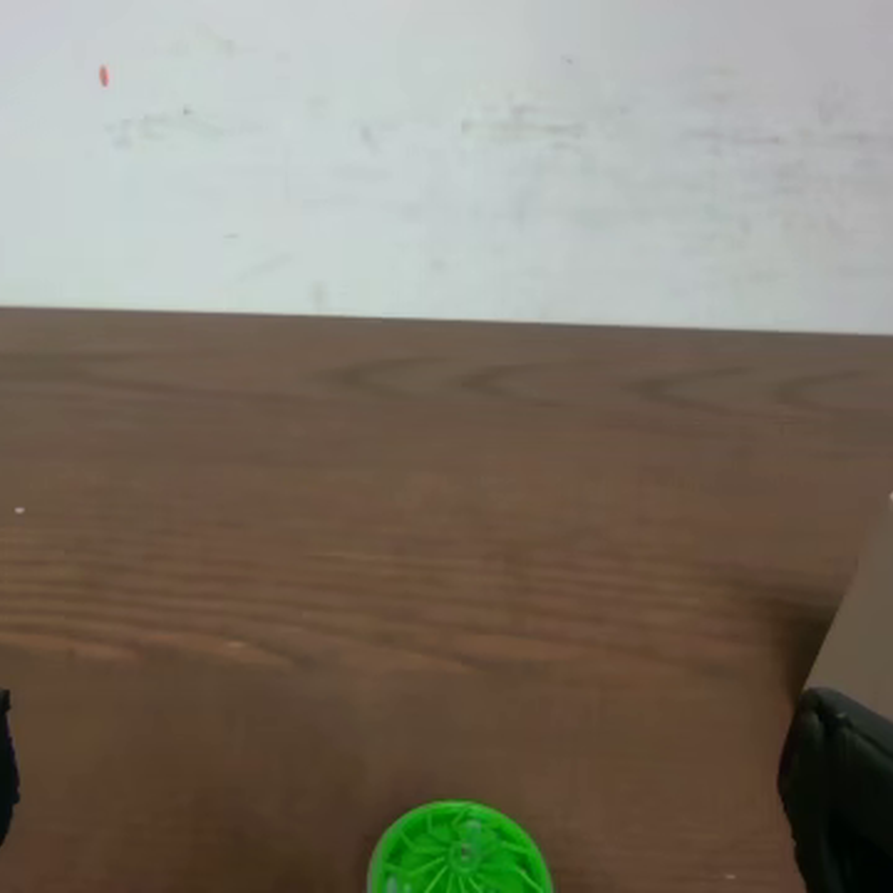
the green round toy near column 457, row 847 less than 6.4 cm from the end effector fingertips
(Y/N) N.
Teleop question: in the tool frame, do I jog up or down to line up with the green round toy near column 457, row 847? Down.
